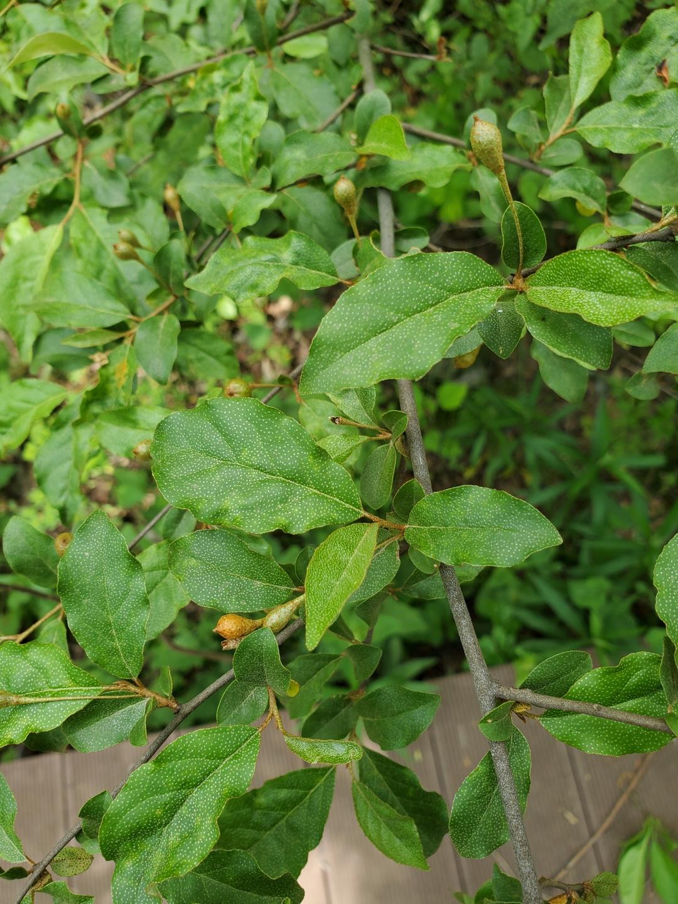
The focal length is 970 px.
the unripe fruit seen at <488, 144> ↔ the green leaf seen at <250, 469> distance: 10.1 cm
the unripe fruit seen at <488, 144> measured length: 1.6 cm
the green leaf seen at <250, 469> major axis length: 5.6 cm
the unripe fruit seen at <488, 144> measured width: 0.7 cm
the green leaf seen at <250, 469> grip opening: 3.2 cm
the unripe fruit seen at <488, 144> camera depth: 24.2 cm
